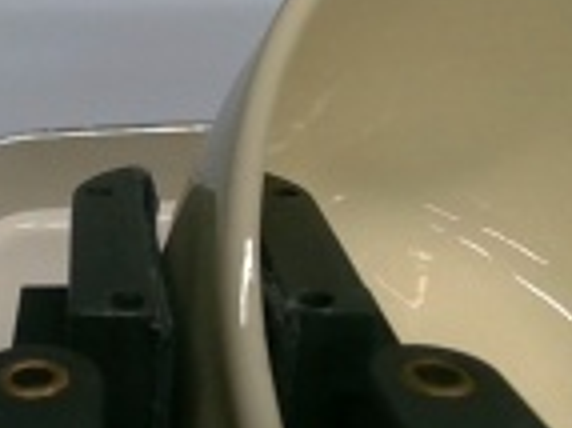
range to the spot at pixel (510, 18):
154 mm
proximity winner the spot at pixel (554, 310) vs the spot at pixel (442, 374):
the spot at pixel (442, 374)
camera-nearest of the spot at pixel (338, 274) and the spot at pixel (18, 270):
the spot at pixel (338, 274)
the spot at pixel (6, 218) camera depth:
171 mm
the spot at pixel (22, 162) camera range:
166 mm
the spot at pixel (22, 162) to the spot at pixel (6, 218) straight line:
13 mm
